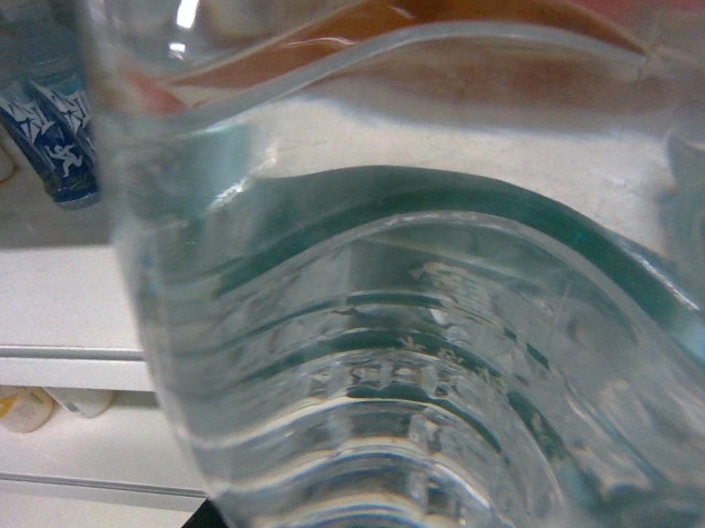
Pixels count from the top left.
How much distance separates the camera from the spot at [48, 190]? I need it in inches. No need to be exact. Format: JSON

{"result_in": 20}

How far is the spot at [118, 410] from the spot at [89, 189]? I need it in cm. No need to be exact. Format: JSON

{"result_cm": 34}

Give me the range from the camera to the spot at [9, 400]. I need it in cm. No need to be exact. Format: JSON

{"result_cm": 61}

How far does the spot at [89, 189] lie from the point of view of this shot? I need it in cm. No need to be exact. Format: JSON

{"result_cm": 50}

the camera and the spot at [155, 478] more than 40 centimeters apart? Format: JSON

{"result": true}

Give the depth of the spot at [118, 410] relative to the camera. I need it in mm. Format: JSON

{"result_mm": 656}

